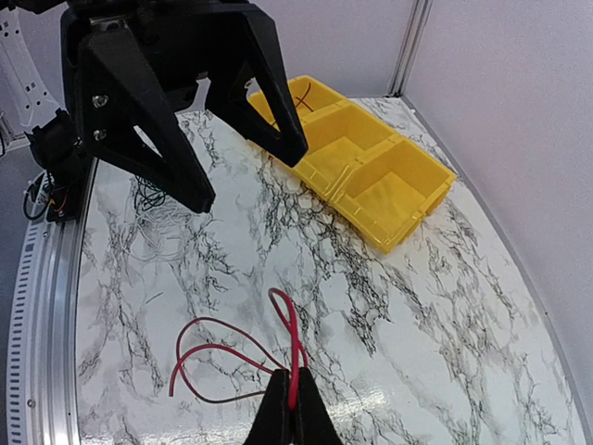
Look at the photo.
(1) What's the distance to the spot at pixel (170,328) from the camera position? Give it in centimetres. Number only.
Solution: 37.2
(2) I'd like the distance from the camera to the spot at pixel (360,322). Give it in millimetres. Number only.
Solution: 398
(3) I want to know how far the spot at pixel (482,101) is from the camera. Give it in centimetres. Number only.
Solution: 52.2
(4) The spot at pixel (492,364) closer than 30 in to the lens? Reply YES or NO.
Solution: YES
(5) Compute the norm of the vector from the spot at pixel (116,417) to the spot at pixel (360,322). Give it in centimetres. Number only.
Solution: 33.5
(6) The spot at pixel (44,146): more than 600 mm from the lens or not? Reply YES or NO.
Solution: NO
